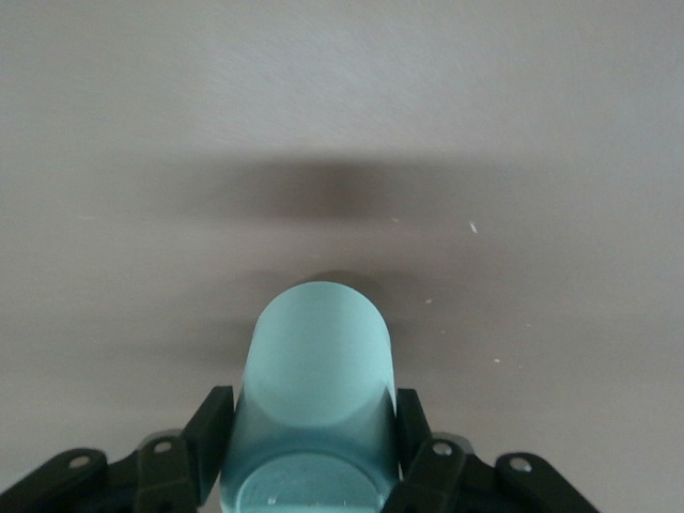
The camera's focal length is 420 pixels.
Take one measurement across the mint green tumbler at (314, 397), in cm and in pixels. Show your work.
True size ≈ 5.5 cm
Edge pixels: (239, 397), (393, 397)
Apparent size = 393 - 239 = 154 px
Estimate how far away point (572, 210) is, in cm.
21.2
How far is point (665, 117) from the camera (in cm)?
19.9
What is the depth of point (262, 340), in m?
0.165
